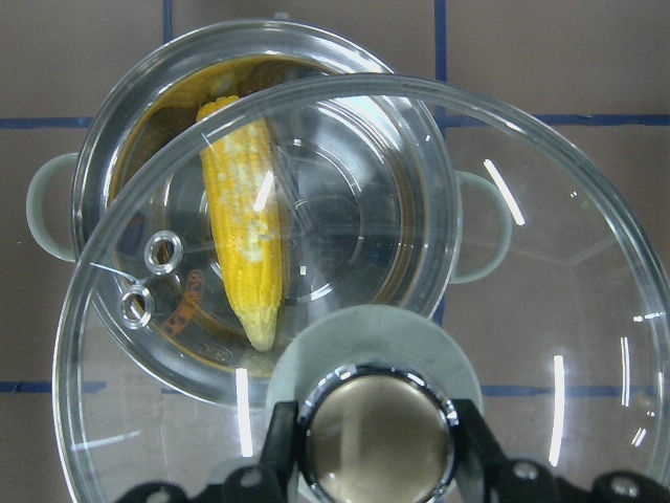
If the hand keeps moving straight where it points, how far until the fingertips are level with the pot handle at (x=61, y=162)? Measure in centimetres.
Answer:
18.0cm
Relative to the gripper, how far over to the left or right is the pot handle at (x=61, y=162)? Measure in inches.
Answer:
left: 7.8in
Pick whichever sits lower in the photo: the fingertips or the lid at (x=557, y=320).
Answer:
the fingertips
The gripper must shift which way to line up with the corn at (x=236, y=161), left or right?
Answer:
left
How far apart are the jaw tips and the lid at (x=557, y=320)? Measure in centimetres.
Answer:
31.8cm
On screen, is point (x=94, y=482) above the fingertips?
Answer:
no
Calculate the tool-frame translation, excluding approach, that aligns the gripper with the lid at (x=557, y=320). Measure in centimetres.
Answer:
right: 17.8cm, down: 3.1cm
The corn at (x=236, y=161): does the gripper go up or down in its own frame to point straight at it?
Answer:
up
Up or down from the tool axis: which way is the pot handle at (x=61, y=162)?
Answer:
up
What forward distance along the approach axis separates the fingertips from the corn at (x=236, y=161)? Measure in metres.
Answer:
0.176m
